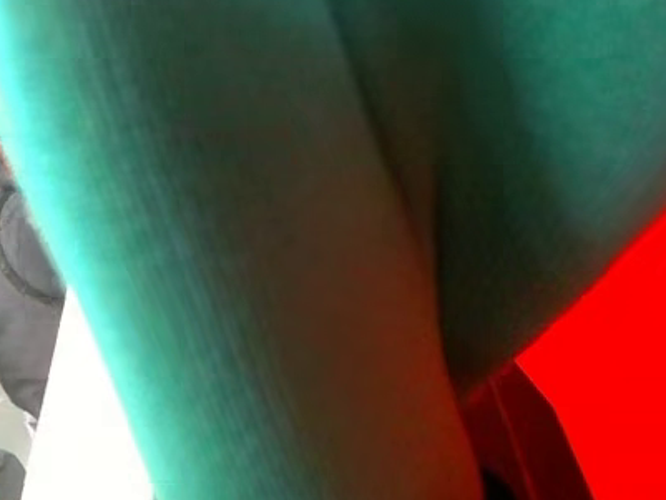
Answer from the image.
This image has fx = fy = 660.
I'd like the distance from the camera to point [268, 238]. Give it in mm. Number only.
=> 51
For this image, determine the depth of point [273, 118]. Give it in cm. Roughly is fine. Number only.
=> 5
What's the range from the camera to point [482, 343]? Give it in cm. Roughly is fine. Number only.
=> 6
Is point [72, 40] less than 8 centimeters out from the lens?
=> yes
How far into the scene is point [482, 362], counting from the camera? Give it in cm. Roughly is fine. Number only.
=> 6
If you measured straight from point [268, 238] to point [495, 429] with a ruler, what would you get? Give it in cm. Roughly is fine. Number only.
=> 3
